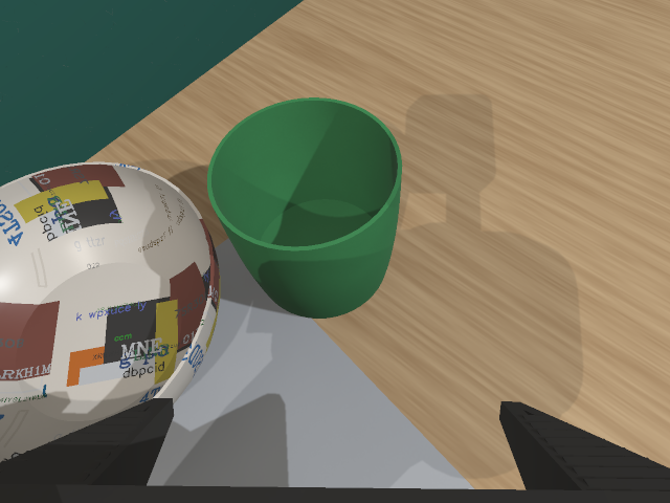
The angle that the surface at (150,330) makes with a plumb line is 90 degrees.
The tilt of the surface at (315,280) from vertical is 2 degrees.
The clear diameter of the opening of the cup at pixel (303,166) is 6.7 cm.
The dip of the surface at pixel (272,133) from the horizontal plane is 89 degrees.
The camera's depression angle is 59 degrees.
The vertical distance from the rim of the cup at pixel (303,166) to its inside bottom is 6.0 cm.
